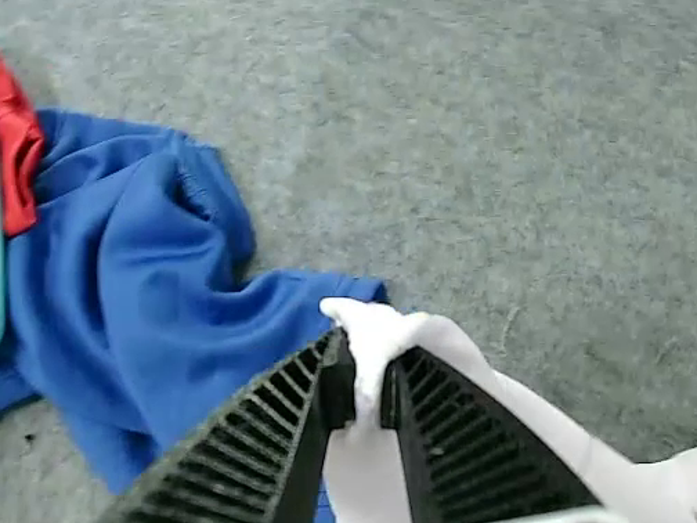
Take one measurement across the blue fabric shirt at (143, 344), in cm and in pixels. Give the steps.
Actual size ≈ 15.0 cm
Edge pixels: (88, 461), (226, 174)
Apparent size = √((226 - 88)² + (461 - 174)²) = 318 px
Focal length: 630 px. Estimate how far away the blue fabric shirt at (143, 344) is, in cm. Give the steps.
Distance = focal length × actual size / apparent size = 630 × 15.0 / 318 = 29.7 cm
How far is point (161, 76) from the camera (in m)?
0.37
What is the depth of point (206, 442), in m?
0.10
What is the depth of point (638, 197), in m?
0.34
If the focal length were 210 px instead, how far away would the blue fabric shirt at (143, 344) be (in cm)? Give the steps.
Distance = focal length × actual size / apparent size = 210 × 15.0 / 318 = 9.9 cm
